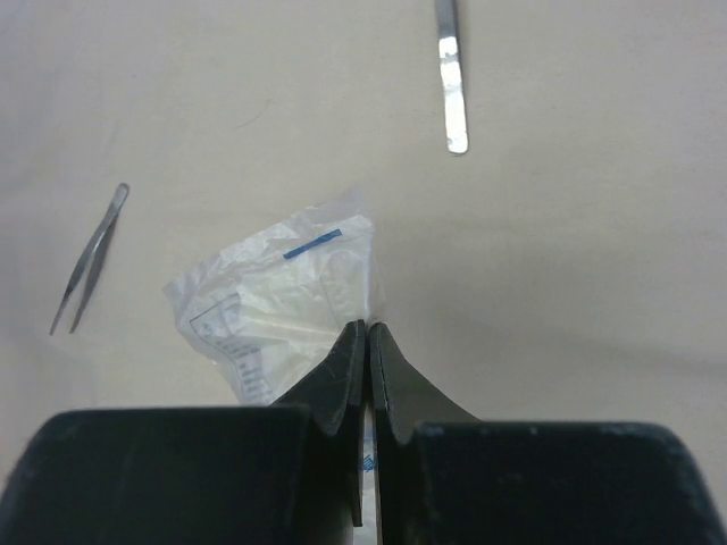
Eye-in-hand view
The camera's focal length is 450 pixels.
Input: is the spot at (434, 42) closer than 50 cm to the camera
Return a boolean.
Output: True
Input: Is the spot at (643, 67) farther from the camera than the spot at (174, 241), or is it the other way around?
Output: The spot at (174, 241).
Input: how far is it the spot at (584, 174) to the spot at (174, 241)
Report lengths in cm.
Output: About 26.4 cm.
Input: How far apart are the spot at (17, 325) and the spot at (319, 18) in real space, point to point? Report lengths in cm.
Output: About 37.3 cm.
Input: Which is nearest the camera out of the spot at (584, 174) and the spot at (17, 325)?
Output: The spot at (584, 174).
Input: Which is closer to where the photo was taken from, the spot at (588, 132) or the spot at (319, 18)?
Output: The spot at (588, 132).
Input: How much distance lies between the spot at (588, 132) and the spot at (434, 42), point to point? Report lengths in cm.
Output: About 9.3 cm.
